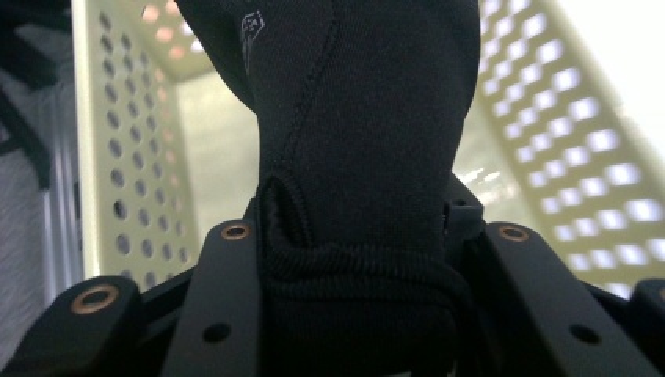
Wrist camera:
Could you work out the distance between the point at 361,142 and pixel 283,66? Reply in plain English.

Close to 1.0 in.

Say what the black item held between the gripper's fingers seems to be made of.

Stretchy black fabric

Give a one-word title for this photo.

Basket

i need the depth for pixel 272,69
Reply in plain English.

About 3.0 in.

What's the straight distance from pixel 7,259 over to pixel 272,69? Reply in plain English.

~44.1 in

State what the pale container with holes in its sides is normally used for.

It is normally used for holding, storing or carrying things.

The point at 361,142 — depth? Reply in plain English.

It's roughly 2.7 in from the lens.

